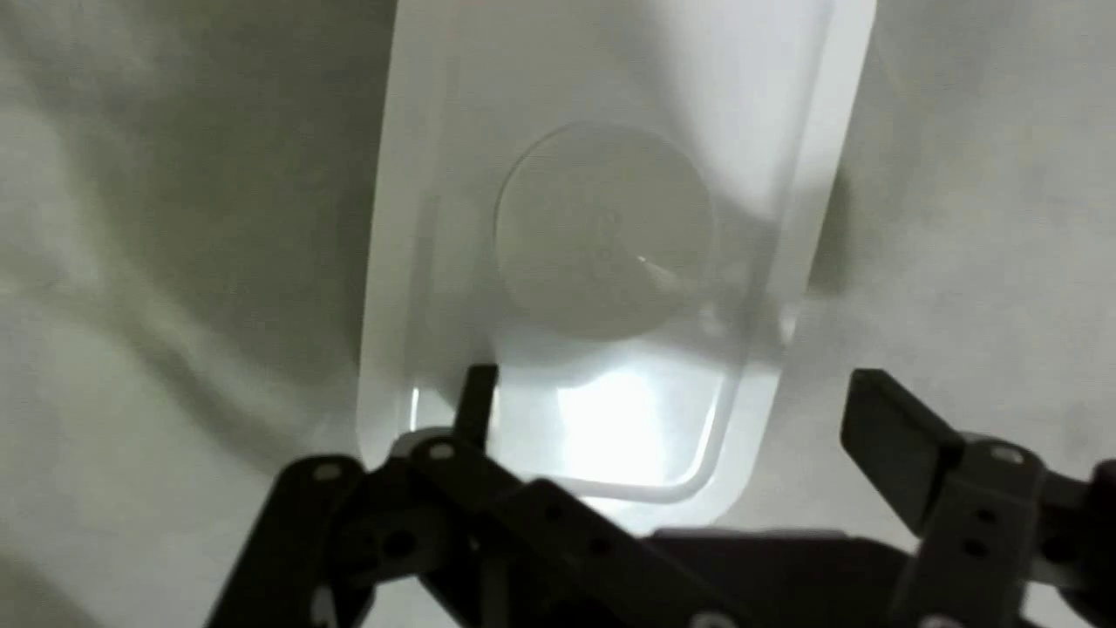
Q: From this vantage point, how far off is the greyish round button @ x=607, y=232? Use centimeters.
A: It's roughly 17.7 centimeters from the lens.
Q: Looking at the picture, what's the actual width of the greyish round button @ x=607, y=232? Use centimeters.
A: 6.3 centimeters
